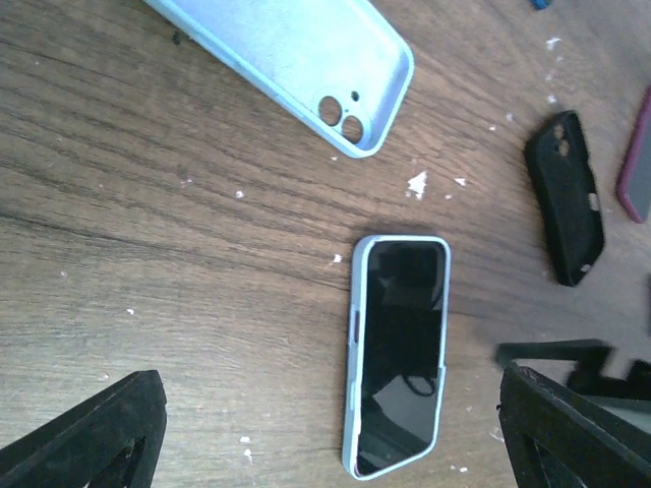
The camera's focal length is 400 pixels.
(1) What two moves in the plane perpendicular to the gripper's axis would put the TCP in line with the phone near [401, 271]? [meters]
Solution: right: 0.043 meters / down: 0.045 meters
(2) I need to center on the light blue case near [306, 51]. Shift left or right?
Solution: left
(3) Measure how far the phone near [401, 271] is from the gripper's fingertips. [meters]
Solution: approximately 0.157 meters
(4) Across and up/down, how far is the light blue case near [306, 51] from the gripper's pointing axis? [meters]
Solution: left: 0.013 meters / up: 0.077 meters
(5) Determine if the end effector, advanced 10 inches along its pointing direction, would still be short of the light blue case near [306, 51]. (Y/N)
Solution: N
